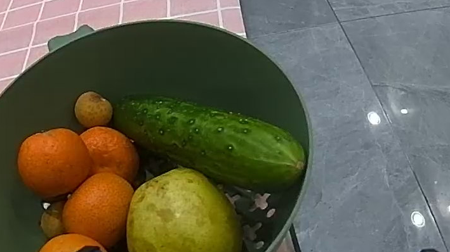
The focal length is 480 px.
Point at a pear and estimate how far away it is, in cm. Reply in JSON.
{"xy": [183, 233], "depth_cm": 22.7}
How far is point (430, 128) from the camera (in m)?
0.825
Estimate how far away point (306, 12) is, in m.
1.039
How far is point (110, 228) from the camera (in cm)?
24.9
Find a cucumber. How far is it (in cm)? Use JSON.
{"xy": [208, 141], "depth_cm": 24.0}
